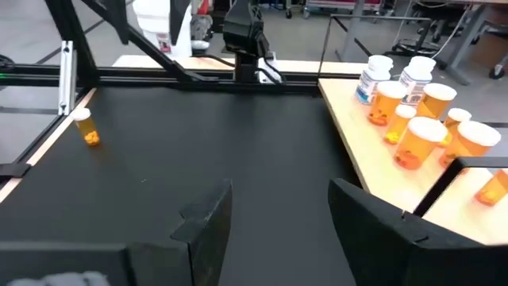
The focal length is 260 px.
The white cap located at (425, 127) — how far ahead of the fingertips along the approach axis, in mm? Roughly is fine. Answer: It's 236 mm.
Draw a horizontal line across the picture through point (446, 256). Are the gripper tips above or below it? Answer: The gripper tips appear above point (446, 256) in the picture.
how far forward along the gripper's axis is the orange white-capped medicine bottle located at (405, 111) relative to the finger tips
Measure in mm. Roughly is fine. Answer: Looks like 279 mm.
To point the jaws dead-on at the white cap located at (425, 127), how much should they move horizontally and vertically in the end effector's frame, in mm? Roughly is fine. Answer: Shift 221 mm to the right and 45 mm down.
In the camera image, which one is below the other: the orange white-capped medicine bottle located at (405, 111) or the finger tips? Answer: The finger tips appear below the orange white-capped medicine bottle located at (405, 111) in the camera image.
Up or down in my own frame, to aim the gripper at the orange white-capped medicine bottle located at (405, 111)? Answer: Move the gripper down.
